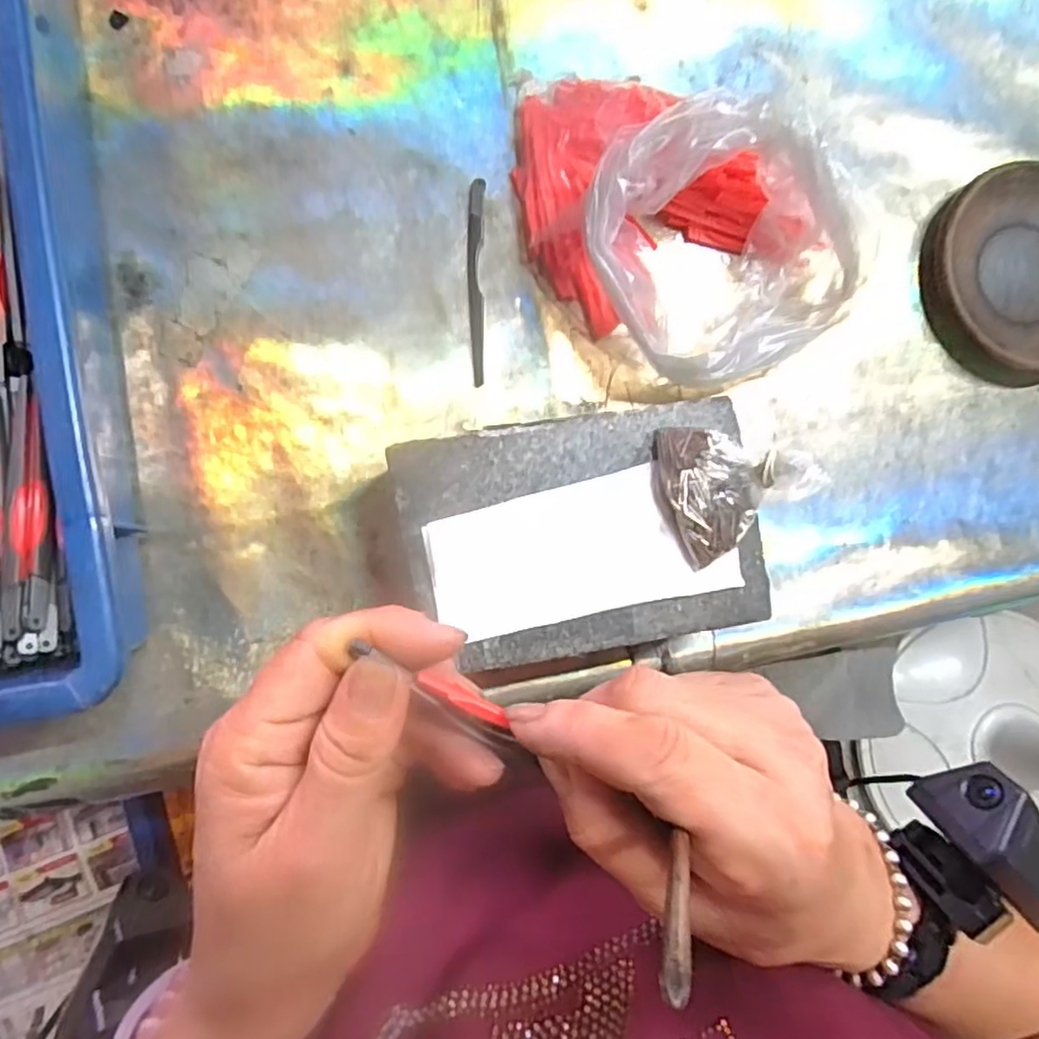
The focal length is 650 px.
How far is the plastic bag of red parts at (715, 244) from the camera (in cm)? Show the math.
Opposite edges: (522, 226), (863, 229)
Actual span ≈ 16.2 cm
Span in pixels = sqrt((863 - 522)^2 + (229 - 226)^2) = 341 px
Distance = focal length * actual span / span in pixels = 650 * 16.2 / 341 = 30.9 cm
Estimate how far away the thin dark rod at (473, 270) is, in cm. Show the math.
Opposite edges: (475, 179), (474, 386)
Actual span ≈ 10.4 cm
Span in pixels = sqrt((475 - 474)^2 + (386 - 179)^2) = 207 px
Distance = focal length * actual span / span in pixels = 650 * 10.4 / 207 = 32.7 cm
